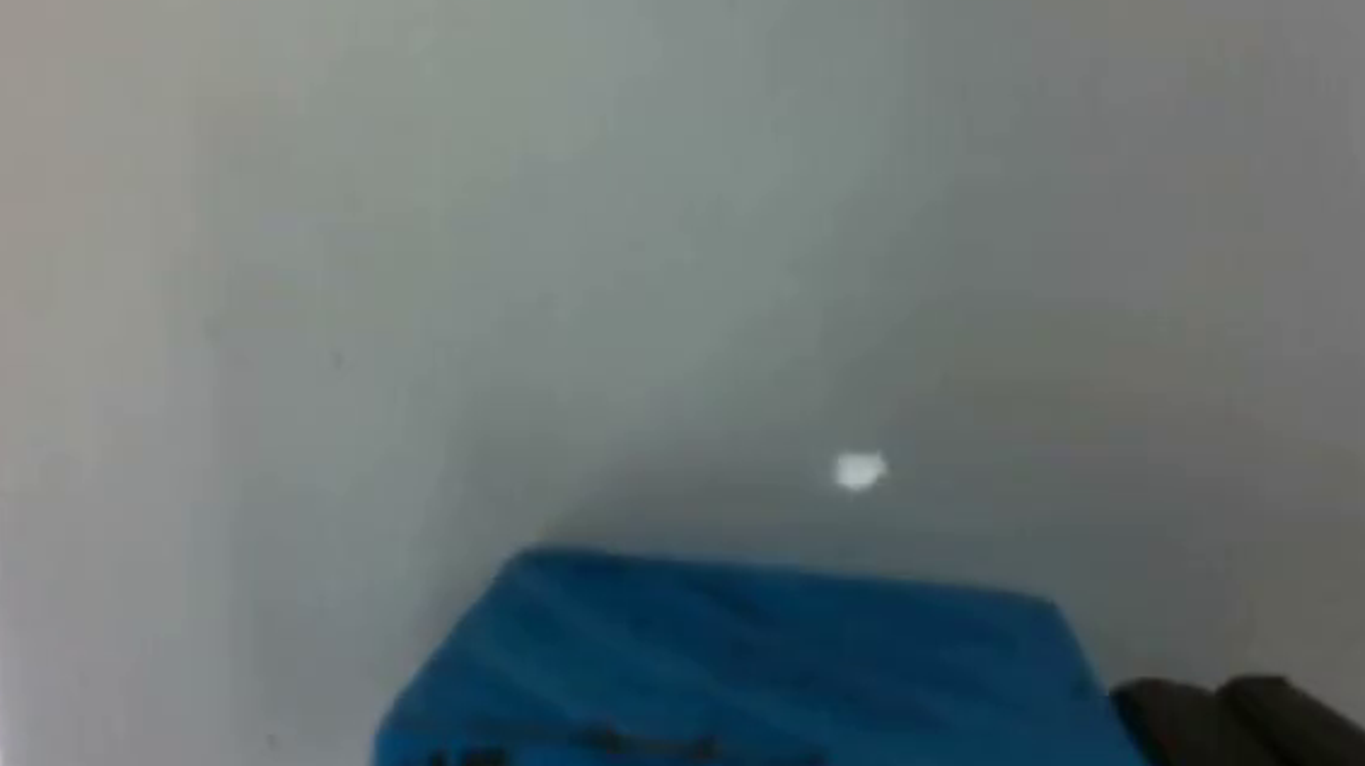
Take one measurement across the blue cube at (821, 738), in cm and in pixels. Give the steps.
Real span ≈ 5.3 cm
Endpoints: (378, 738), (1129, 738)
Span in pixels = 1129 - 378 = 751 px
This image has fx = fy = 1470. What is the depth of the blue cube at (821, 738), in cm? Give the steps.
Distance = focal length * real span / span in pixels = 1470 * 5.3 / 751 = 10.4 cm
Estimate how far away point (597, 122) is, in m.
0.137
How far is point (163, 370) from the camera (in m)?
0.145
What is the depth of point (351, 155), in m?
0.140
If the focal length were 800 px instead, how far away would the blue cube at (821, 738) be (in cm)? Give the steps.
Distance = focal length * real span / span in pixels = 800 * 5.3 / 751 = 5.6 cm
